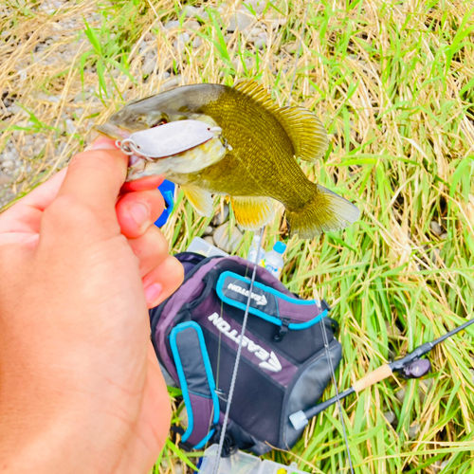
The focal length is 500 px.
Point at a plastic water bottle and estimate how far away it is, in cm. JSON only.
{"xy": [275, 259], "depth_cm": 121.7}
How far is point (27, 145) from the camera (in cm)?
160.5
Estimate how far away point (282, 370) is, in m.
1.113
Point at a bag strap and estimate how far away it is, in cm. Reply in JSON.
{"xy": [195, 382], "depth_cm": 108.3}
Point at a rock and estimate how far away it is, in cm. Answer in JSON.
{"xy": [227, 238], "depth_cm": 130.8}
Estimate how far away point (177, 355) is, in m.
1.075
